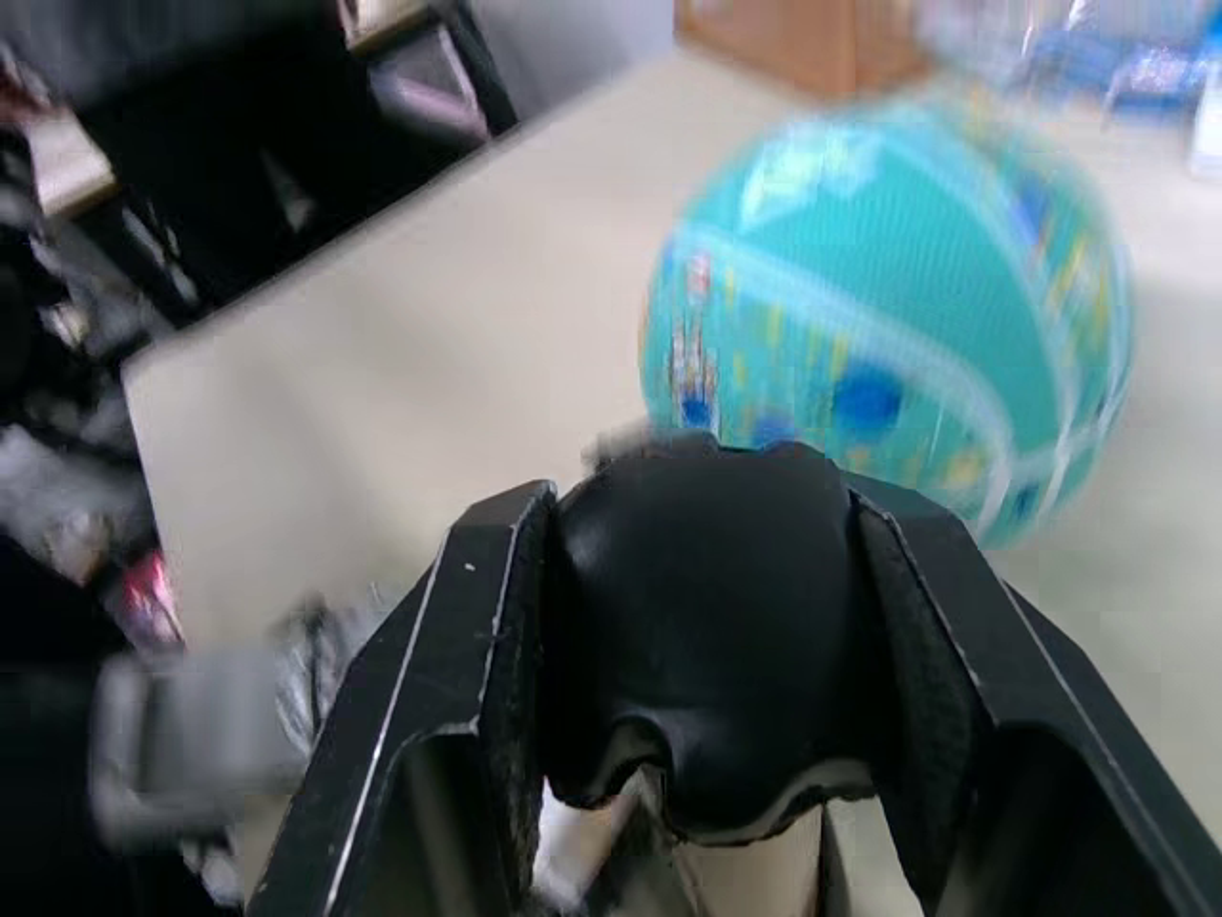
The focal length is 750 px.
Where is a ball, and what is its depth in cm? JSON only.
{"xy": [892, 291], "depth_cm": 21.4}
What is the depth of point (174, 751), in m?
0.254
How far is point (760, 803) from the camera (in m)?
0.064
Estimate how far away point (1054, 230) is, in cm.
21.7
